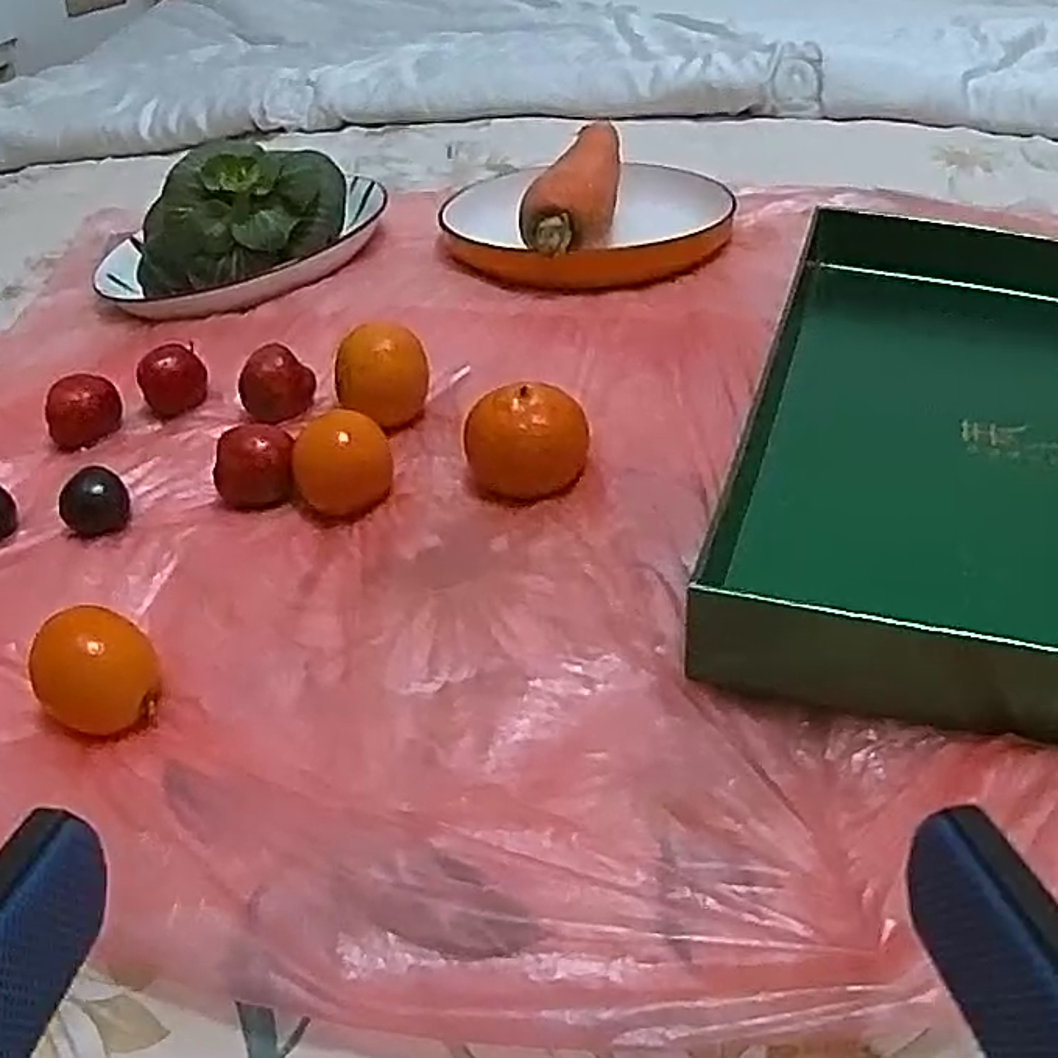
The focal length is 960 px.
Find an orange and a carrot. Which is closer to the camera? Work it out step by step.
Orange: pixel (521, 429), depth ≈ 33.4 cm
Carrot: pixel (564, 211), depth ≈ 47.8 cm
Compare the depths: 33.4 < 47.8
Closer: orange
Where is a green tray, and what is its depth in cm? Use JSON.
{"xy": [1032, 493], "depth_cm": 31.0}
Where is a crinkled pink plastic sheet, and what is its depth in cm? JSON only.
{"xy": [435, 787], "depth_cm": 24.1}
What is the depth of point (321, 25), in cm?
123.3
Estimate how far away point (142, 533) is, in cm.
34.8
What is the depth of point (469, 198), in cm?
57.4
